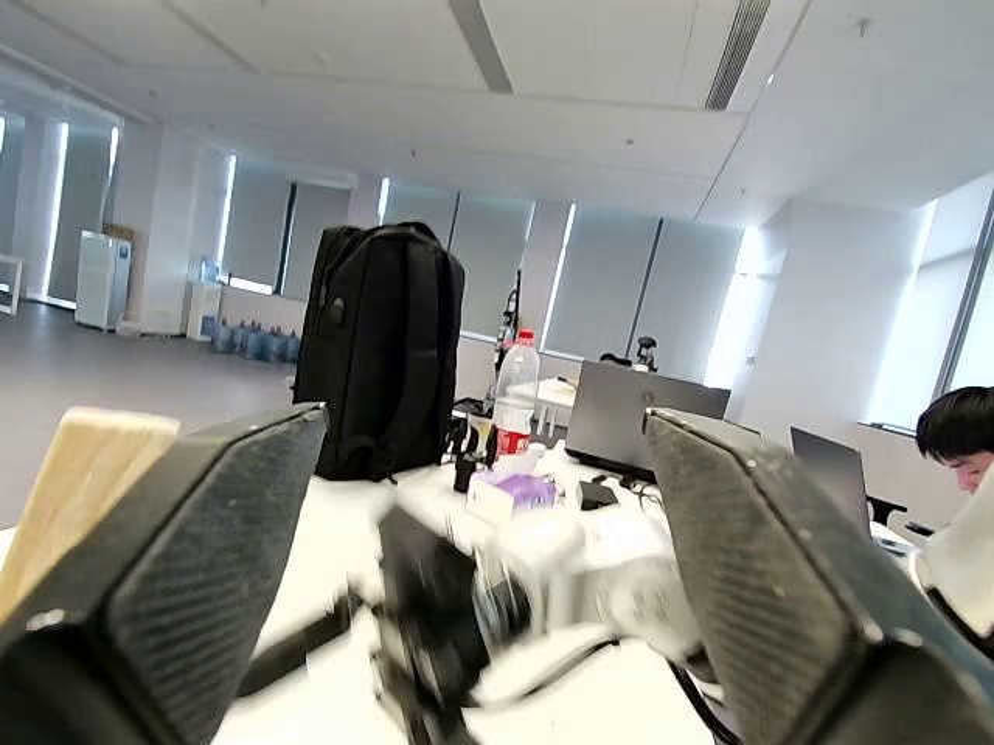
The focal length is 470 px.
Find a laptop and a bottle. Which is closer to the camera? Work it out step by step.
Laptop: at (606, 438), depth ≈ 119.3 cm
Bottle: at (516, 395), depth ≈ 89.4 cm
Depths: 89.4 < 119.3
Closer to the camera: bottle
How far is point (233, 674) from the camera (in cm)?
6.7
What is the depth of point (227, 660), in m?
0.065
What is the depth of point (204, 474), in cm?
6.2
